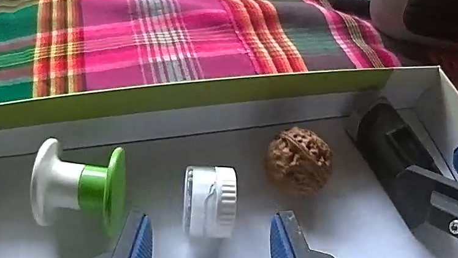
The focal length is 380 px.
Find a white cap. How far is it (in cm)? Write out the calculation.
Position in the image: (208, 186)
Opposite edges: (208, 237), (211, 167)
Size in the image = √((211 − 208)² + (237 − 167)²) = 70 px
Real size ≈ 2.6 cm
Distance = focal length × real size / size in the image = 380 × 2.6 / 70 = 14.1 cm
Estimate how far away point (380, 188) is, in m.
0.173
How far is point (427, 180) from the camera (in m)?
0.128
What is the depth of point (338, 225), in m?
0.159
